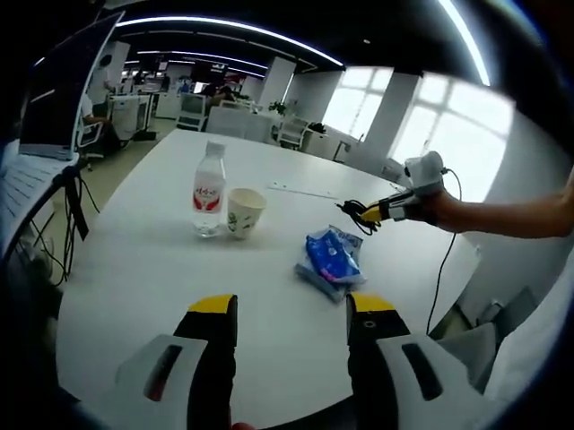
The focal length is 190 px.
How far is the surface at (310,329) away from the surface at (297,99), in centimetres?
Looks like 665.5 centimetres.
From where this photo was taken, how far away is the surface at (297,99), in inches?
The camera is 219.3 inches from the surface at (297,99).
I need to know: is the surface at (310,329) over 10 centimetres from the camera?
yes
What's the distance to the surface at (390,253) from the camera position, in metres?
It's 0.513 metres away.
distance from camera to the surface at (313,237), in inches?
Close to 15.8 inches.
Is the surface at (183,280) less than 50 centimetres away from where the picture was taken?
yes
